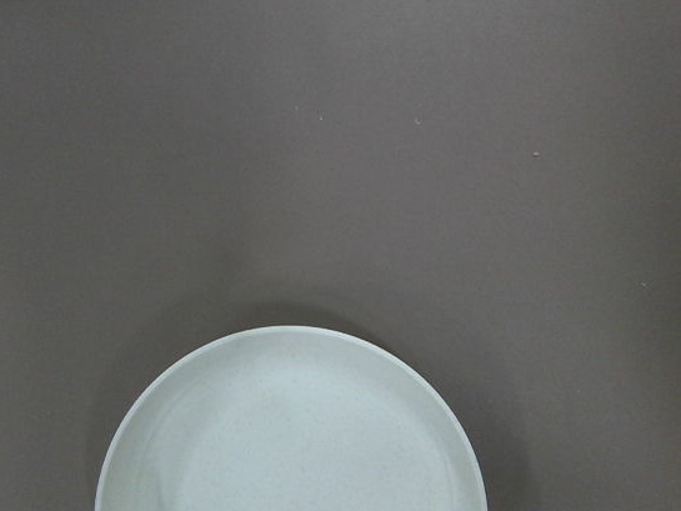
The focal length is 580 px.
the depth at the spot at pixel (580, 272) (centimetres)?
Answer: The estimated depth of the spot at pixel (580, 272) from the camera is 32.1 cm.
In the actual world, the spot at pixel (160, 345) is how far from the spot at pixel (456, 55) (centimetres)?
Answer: The spot at pixel (160, 345) and the spot at pixel (456, 55) are 22.9 cm apart.
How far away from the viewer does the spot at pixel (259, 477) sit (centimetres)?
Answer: The camera depth at the spot at pixel (259, 477) is 31.1 cm.
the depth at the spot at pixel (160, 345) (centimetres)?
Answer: From the look of it, the spot at pixel (160, 345) is 31.7 cm from the camera.
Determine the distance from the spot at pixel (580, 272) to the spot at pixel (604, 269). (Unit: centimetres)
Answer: As the crow flies, the spot at pixel (580, 272) to the spot at pixel (604, 269) is 1.3 cm.
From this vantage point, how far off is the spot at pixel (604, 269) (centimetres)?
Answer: In camera coordinates, the spot at pixel (604, 269) has a depth of 32.1 cm.
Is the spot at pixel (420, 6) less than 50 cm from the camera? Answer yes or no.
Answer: yes
